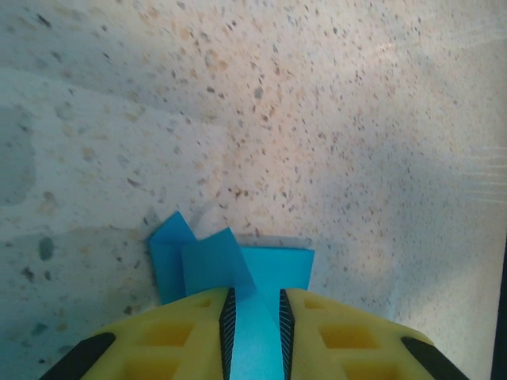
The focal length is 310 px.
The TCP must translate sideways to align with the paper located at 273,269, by 0.7 cm right.
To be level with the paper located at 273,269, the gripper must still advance 3.3 cm.
